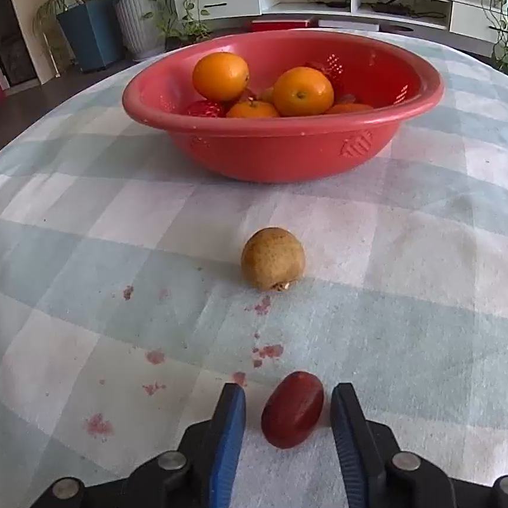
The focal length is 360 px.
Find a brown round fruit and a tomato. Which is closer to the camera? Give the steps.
Brown round fruit: pixel (273, 254), depth ≈ 14.3 cm
Tomato: pixel (296, 402), depth ≈ 11.5 cm
Comparison: 11.5 < 14.3
Closer to the camera: tomato
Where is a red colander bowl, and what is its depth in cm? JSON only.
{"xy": [276, 150], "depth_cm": 15.5}
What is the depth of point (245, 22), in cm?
170.7
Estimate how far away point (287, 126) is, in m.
0.130
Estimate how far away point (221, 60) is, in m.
0.190
